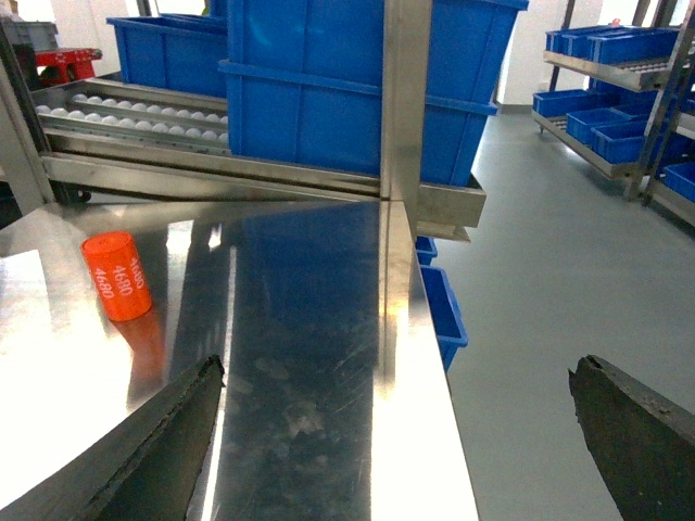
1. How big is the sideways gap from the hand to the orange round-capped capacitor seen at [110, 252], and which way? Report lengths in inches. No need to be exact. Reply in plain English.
For the orange round-capped capacitor seen at [110, 252]: 10 inches left.
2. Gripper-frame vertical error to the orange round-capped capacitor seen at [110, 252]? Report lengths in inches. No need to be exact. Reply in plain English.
The gripper's vertical error to the orange round-capped capacitor seen at [110, 252], expressed in its own frame, is 5 inches down.
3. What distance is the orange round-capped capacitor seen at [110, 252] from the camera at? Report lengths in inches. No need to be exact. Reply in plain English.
Estimated at 16 inches.
